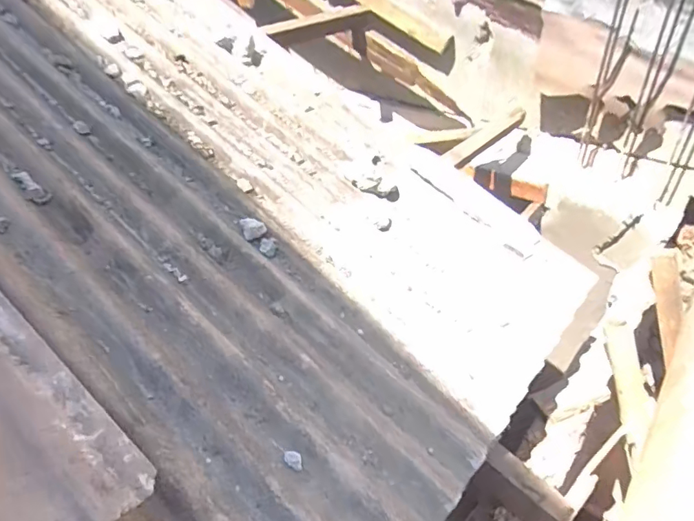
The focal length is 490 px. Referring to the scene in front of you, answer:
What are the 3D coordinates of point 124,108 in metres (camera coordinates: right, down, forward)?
(-0.447, -0.306, 0.976)

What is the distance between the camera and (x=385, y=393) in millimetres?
719

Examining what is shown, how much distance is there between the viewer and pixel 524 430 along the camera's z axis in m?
0.971

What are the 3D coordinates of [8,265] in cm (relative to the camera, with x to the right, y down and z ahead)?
(-48.4, 0.8, 69.5)

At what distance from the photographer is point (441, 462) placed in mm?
678

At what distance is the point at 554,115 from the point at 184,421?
56.43 inches

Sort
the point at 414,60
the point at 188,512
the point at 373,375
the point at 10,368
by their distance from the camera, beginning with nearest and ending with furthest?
the point at 10,368 < the point at 188,512 < the point at 373,375 < the point at 414,60

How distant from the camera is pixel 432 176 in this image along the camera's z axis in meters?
1.105

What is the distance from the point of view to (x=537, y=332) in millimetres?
876

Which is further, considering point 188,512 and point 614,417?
point 614,417

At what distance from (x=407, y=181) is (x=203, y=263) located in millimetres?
497

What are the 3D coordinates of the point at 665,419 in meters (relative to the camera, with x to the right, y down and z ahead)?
(1.121, 0.559, 1.711)

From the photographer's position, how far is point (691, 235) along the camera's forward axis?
4.825ft

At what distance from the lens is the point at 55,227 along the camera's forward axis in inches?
30.76

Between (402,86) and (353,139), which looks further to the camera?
(402,86)

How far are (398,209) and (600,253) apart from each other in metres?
0.815

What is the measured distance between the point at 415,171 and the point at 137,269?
2.102ft

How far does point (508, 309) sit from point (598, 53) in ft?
2.996

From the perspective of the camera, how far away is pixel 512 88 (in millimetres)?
1655

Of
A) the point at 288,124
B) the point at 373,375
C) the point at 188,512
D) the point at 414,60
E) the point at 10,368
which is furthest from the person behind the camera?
the point at 414,60

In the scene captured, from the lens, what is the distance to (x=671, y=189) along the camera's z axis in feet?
4.721

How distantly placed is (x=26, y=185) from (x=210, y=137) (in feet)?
1.129

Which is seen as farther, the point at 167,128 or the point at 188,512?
the point at 167,128
